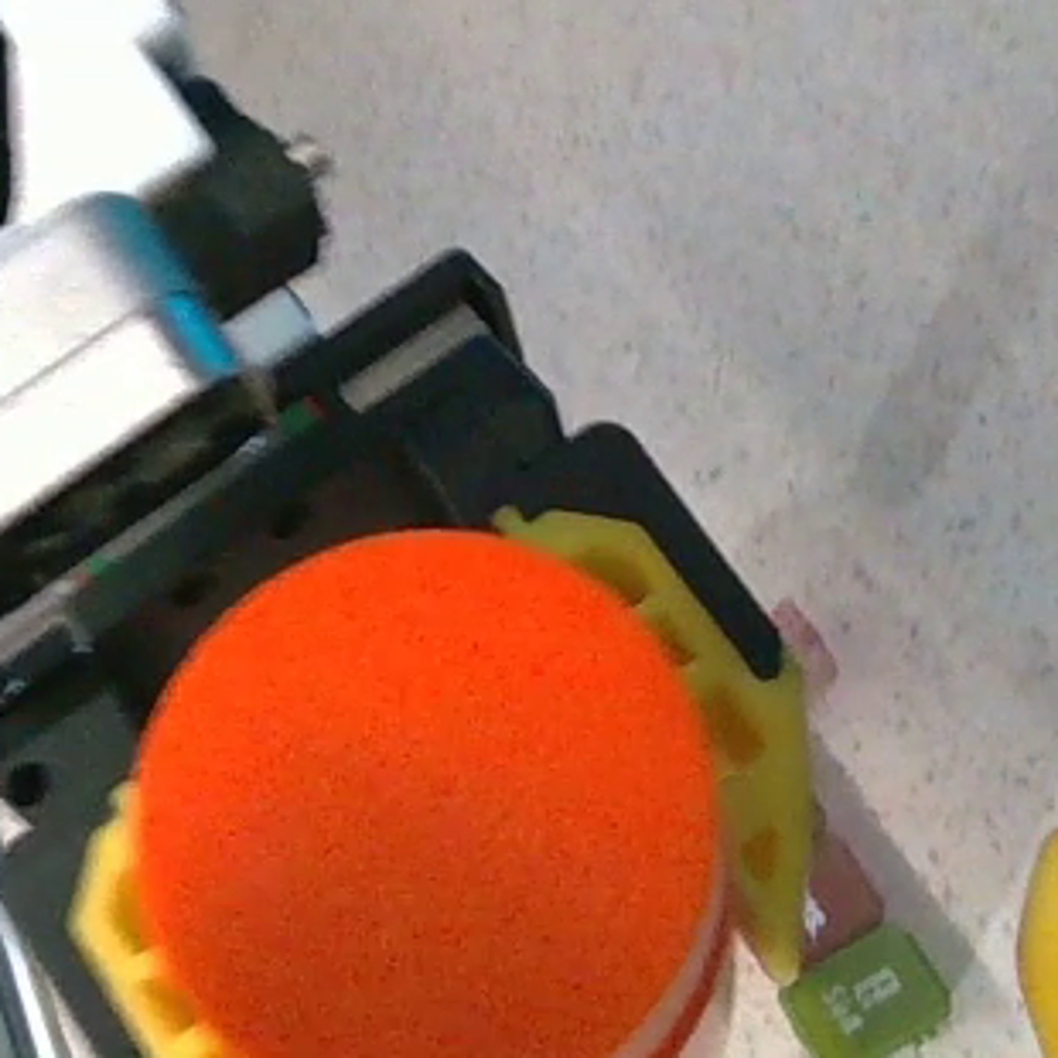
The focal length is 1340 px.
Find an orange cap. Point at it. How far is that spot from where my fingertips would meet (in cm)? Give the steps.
Where the fingertips would meet: pixel (410, 899), depth ≈ 9.3 cm
Orange cap: pixel (428, 817), depth ≈ 10.7 cm
Forward = object depth − fingertip depth = 10.7 − 9.3 = 1.4 cm
Right of the fingertips ≈ 0.2 cm
Down from the fingertips ≈ -0.1 cm
Total distance = √(forward² + right² + down²) = √(1.4² + 0.2² + (-0.1)²) = 1.4 cm
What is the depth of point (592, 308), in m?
0.531
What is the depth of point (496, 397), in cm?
18.2
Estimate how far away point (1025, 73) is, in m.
0.520
